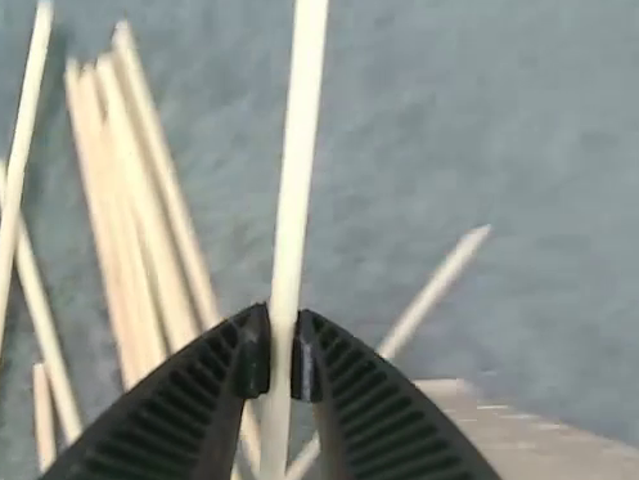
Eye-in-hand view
How far would I have to move to get from the surface at (539, 88) to the surface at (52, 445) in a straight line? Use a full sentence.
Answer: From the surface at (539, 88) to the surface at (52, 445) it is 0.313 meters.
how far is the surface at (630, 335) from the surface at (149, 9) in real life
Use a full sentence.
Answer: The surface at (630, 335) lies at a distance from the surface at (149, 9) of about 0.340 meters.
How far into the scene is the surface at (405, 124), counting from the camera? Use a full sentence.
Answer: The surface at (405, 124) has a depth from the camera of 0.304 meters.
how far behind the surface at (166, 399), depth-wise, is the surface at (630, 335)? Use a full sentence.
Answer: The camera's distance to the surface at (630, 335) is greater than its distance to the surface at (166, 399) by 0.277 meters.
Say the depth of the surface at (219, 371). Use a full sentence.
Answer: In this image, the depth of the surface at (219, 371) is roughly 0.112 meters.
